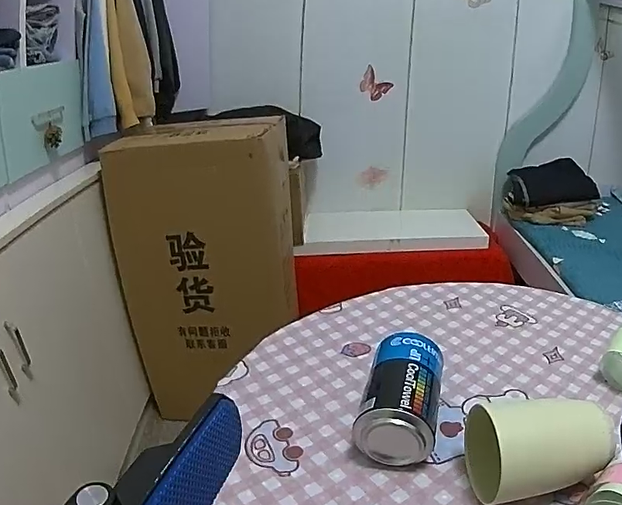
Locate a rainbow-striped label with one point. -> x=399, y=399
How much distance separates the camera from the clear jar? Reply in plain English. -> I can't see the clear jar here.
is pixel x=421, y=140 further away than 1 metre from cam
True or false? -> True
